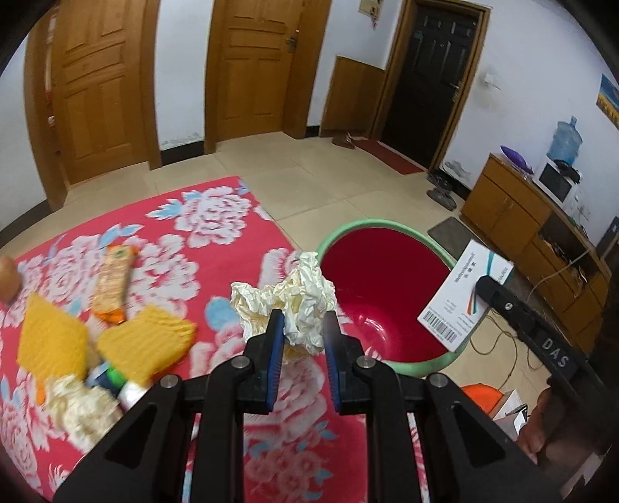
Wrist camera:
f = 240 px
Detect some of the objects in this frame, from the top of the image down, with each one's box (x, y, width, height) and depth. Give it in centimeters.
1. red doormat: [354, 140, 69, 35]; 215.7 cm
2. black shoe: [427, 170, 26, 22]; 192.6 cm
3. wooden cabinet: [462, 175, 49, 61]; 132.0 cm
4. black shoe: [426, 187, 31, 24]; 168.1 cm
5. red plastic basin: [319, 220, 138, 156]; 43.2 cm
6. orange snack package: [92, 246, 45, 78]; 18.5 cm
7. yellow sponge cloth: [97, 306, 99, 80]; 14.2 cm

